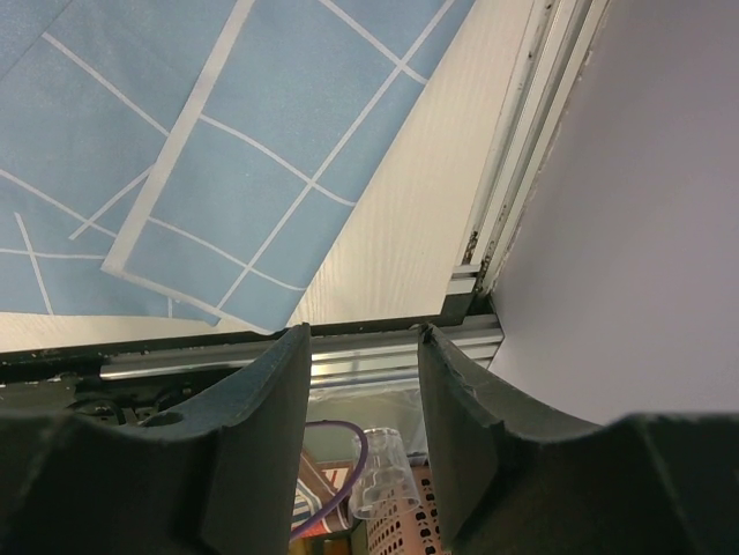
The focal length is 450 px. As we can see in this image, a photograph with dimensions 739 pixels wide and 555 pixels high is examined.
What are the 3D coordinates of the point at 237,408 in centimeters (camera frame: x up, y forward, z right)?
(-2.3, 8.0, -2.3)

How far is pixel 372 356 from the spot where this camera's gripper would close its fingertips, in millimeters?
311

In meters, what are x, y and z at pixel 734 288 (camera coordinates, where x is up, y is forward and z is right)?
(-0.005, 0.221, 0.181)

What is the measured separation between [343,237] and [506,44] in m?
0.16

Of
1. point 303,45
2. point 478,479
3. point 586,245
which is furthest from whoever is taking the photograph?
point 586,245

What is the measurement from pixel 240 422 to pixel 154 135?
22.0 cm

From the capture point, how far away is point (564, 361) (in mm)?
368

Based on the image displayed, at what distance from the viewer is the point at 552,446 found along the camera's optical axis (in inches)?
1.73

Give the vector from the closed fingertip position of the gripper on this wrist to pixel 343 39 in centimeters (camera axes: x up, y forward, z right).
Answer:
(13.5, 7.2, -1.1)

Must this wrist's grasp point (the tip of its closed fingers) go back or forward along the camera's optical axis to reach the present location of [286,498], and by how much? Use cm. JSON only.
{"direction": "back", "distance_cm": 5.1}

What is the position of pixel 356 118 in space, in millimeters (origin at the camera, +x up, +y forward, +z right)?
(91, 255, -8)

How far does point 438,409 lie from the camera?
10.4 centimetres

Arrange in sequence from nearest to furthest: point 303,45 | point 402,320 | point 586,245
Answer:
point 303,45, point 586,245, point 402,320

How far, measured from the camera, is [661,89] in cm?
25.2

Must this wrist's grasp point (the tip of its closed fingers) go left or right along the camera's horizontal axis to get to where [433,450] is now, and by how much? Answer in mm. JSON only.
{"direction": "right", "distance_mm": 18}

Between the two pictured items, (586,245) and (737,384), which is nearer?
(737,384)

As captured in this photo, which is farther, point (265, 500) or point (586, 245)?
point (586, 245)

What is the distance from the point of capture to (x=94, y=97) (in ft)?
0.73

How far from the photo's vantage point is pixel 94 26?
0.20 m

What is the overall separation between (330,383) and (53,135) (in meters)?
0.33

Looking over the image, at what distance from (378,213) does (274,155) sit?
0.08 m

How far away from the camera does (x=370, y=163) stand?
0.916ft

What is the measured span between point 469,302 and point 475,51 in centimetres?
25.3

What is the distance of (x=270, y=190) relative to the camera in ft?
0.93

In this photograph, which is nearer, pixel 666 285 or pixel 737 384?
pixel 737 384

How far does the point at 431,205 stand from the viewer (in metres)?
0.31

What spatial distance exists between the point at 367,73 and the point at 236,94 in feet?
0.23
